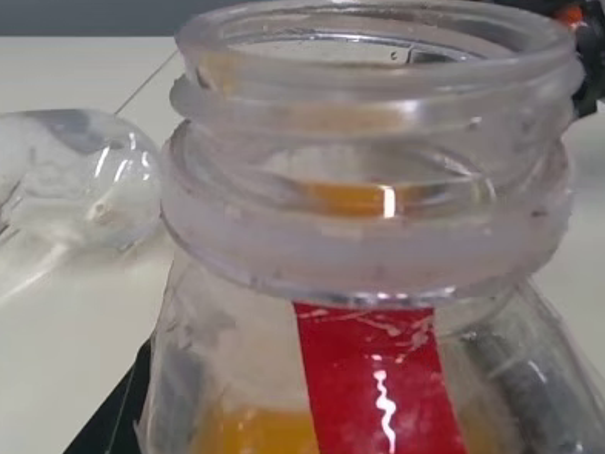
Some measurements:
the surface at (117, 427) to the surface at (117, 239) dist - 10in
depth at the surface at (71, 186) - 11in
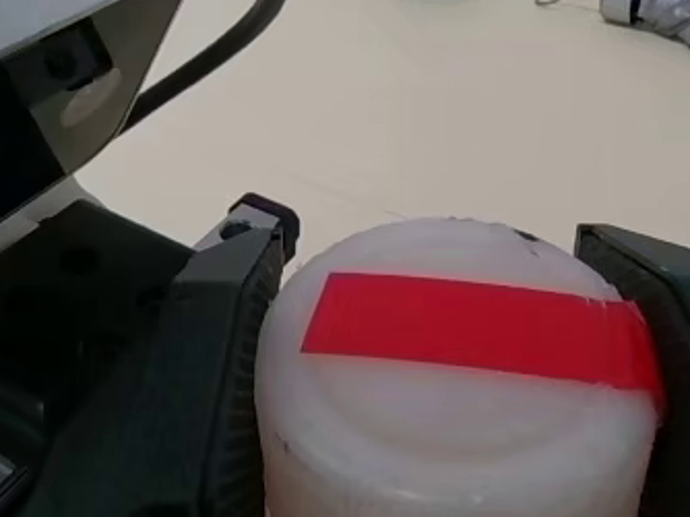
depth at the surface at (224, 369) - 3in
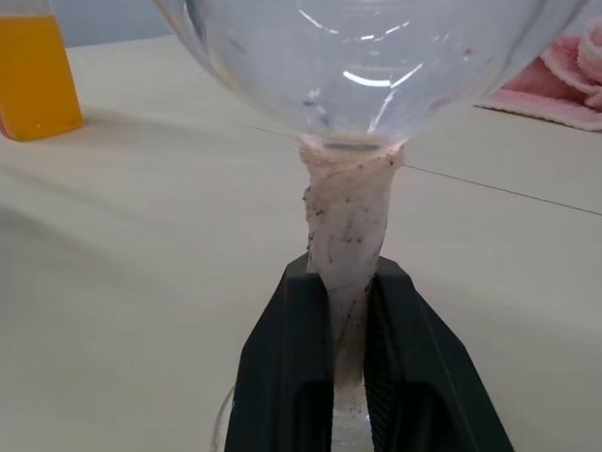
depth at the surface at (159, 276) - 6in
